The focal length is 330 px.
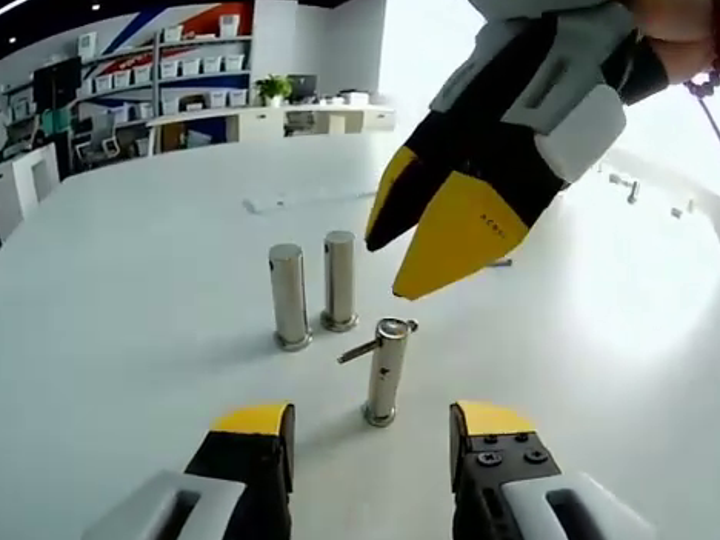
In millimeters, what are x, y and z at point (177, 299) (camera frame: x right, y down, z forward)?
(-147, 24, 233)

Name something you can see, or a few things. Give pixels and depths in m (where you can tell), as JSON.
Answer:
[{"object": "cotter pin", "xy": [359, 351]}, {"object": "upright metal pin", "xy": [386, 373], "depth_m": 0.137}]

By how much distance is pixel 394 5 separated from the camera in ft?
11.165

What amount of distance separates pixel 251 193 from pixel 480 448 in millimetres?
461

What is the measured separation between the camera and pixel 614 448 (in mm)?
128

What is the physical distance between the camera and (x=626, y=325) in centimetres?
22.8

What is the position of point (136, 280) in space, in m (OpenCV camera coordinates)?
(-0.205, 0.011, 0.248)

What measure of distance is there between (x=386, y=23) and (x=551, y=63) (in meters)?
4.928

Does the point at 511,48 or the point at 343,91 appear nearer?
the point at 511,48

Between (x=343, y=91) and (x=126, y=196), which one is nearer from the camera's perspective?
(x=126, y=196)

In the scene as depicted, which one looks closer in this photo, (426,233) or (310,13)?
(426,233)

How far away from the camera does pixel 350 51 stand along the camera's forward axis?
4.441 metres

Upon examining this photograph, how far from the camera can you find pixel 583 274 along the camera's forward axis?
0.306 meters

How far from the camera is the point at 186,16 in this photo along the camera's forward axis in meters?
3.471

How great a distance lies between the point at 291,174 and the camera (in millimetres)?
556

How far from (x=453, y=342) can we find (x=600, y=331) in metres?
0.144

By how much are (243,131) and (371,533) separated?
2.961m

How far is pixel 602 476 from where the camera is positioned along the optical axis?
0.115 meters
